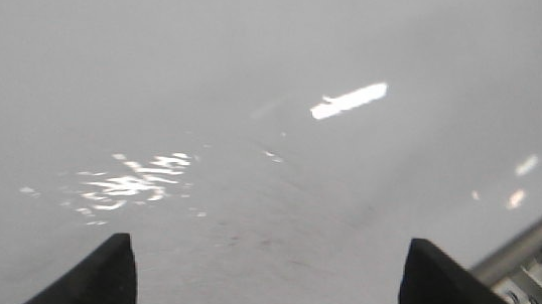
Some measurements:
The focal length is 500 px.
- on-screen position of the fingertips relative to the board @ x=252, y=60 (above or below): below
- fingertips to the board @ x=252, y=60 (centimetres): 17.2
